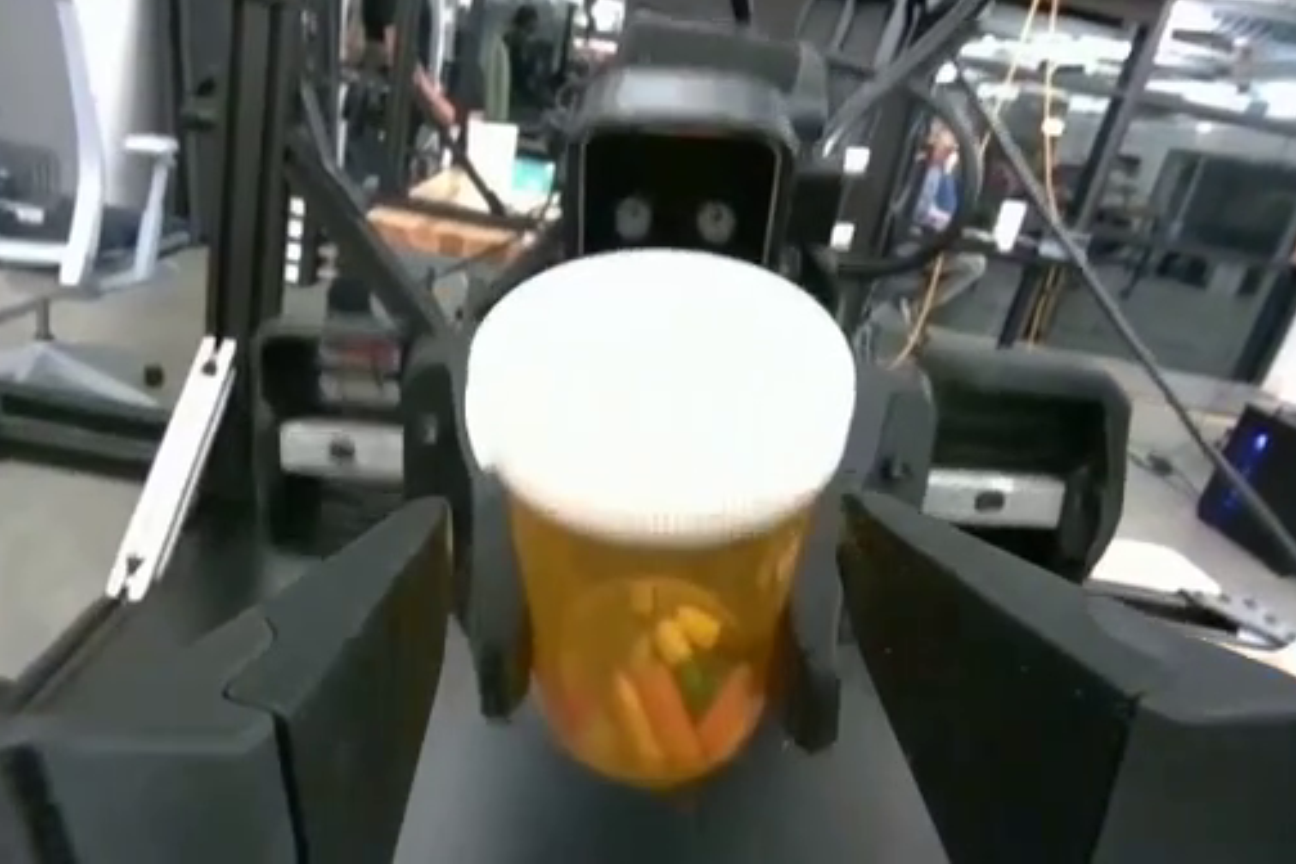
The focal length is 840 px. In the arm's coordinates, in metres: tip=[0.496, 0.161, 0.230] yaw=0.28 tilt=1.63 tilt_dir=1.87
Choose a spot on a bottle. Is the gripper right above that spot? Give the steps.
Bottle: pixel (662, 543)
Going straight down, the gripper lands at: (663, 540)
Gap right in the image ~ -0.005 m
Gap up in the image ~ -0.026 m
Image right, in the arm's axes = (cos(yaw), sin(yaw)) = (cos(0.28), sin(0.28)) = (0.961, 0.276)
Image up, in the arm's axes = (-sin(yaw), cos(yaw)) = (-0.276, 0.961)
Move = gap right * image right + gap up * image up = -0.005 * (0.961, 0.276) + (-0.026) * (-0.276, 0.961) = (0.002, -0.026) m
Goal = tip + move = (0.496, 0.161) + (0.002, -0.026) = (0.498, 0.135) m
Distance to move = sqrt(0.002**2 + (-0.026)**2) = 0.026 m
Lined up (within 0.02 m)? 0.026 >= 0.02, so no
